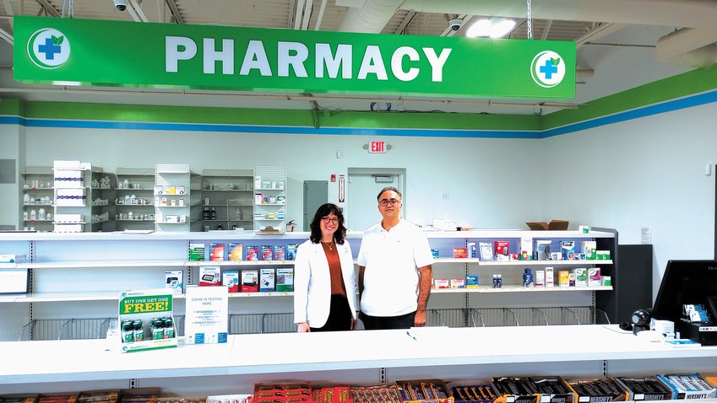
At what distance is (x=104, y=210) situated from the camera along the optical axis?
10055 millimetres

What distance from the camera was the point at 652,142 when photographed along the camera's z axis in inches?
302

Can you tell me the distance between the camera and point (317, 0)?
22.8ft

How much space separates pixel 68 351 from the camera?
2.40m

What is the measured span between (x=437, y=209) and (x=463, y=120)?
2.13 metres

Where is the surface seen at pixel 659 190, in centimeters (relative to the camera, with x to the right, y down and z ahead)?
(470, -16, 746)

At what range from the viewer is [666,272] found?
278 cm

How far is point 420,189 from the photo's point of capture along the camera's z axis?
1089 centimetres

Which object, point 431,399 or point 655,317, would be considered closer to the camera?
point 431,399

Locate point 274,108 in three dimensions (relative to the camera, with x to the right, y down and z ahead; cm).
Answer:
(-185, -205, 1050)

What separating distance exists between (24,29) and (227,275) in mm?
3026

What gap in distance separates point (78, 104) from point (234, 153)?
10.9 ft

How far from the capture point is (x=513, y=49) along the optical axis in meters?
3.09

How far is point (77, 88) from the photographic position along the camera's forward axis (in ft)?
27.6

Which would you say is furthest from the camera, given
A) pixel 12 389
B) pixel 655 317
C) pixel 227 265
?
pixel 227 265

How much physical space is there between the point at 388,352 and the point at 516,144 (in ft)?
32.0

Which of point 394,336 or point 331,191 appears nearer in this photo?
point 394,336

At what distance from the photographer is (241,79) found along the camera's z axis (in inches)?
111

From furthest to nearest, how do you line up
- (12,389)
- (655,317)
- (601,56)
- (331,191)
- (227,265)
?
(331,191) > (601,56) > (227,265) > (655,317) > (12,389)

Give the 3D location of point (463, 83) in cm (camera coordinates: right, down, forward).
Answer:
(67, -75, 304)

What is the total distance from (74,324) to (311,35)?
4190mm

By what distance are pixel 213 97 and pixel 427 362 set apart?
901 centimetres

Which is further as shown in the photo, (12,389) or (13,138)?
(13,138)
